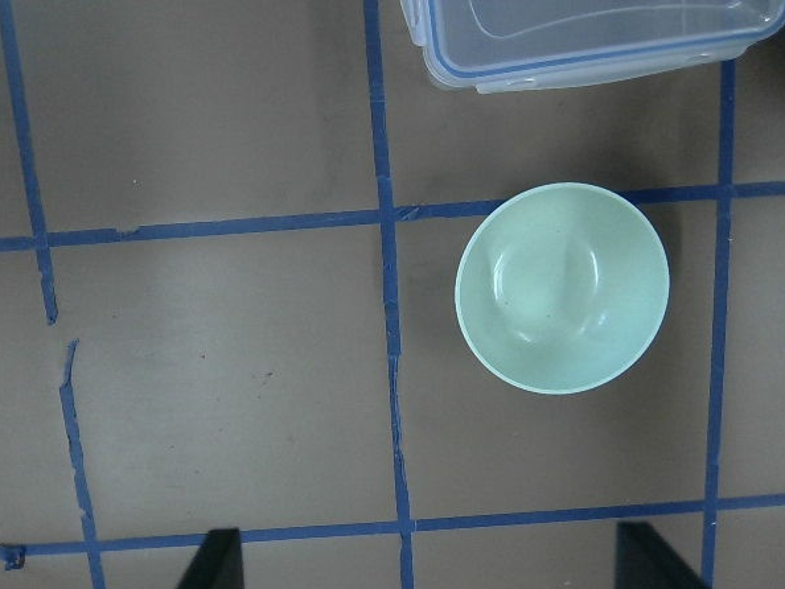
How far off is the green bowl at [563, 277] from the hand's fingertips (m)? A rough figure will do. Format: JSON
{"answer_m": 0.32}
